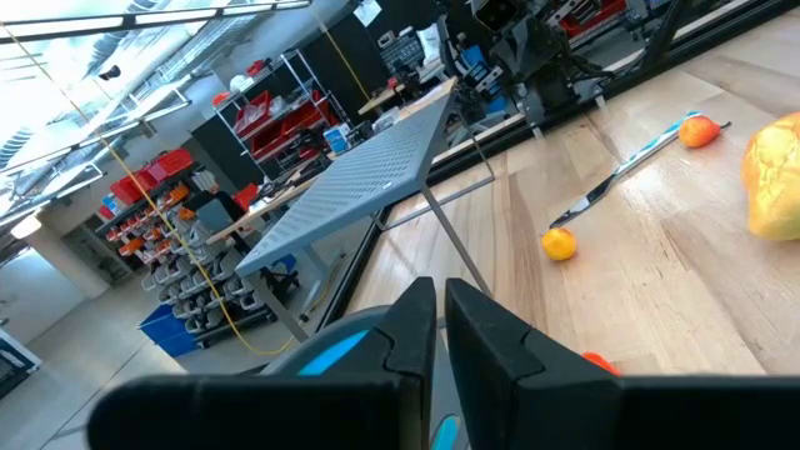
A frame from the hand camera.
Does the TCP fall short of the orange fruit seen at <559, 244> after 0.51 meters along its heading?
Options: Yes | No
No
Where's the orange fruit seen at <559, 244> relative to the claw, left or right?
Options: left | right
right
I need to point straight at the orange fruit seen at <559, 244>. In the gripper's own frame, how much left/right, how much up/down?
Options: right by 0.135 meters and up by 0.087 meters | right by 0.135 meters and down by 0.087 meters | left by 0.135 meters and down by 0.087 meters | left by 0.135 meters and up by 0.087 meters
right by 0.135 meters and down by 0.087 meters
